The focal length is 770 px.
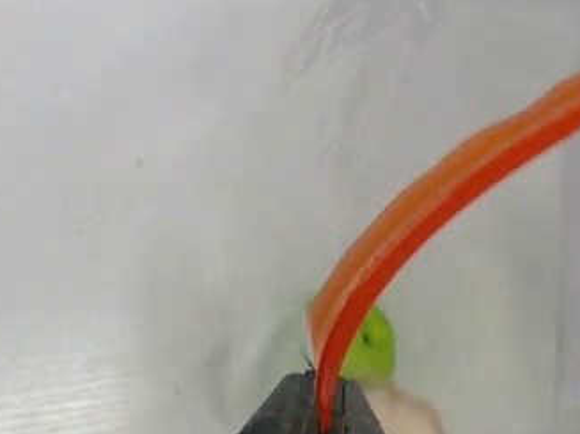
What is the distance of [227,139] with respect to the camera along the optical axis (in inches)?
17.55

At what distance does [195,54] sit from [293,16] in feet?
0.220

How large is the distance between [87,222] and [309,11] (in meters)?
0.189

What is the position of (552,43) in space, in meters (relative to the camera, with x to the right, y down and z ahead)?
(0.180, -0.118, 0.529)

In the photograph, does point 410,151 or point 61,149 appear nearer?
point 61,149

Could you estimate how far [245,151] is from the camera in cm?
44.6

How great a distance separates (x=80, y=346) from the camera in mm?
390

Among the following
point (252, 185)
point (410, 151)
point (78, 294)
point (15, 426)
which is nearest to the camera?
point (15, 426)

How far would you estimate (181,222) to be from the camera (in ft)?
1.391

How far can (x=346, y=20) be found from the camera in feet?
1.608

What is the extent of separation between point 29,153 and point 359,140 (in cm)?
18.4

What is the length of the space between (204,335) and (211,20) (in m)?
0.185

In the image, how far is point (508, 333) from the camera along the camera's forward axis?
0.454m

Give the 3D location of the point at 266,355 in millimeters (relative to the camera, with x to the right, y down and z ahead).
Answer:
(-12, 75, 412)

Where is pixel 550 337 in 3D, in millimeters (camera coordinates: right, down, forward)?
(162, 74, 460)

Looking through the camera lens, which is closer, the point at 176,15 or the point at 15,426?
the point at 15,426

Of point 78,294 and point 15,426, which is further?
point 78,294

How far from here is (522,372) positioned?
44.8 centimetres

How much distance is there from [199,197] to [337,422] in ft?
1.060

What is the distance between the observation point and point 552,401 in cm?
44.8

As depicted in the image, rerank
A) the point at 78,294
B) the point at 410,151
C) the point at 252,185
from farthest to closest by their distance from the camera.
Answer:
the point at 410,151 > the point at 252,185 > the point at 78,294

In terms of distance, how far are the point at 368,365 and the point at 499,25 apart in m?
0.255

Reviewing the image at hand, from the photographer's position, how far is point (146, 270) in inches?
16.17
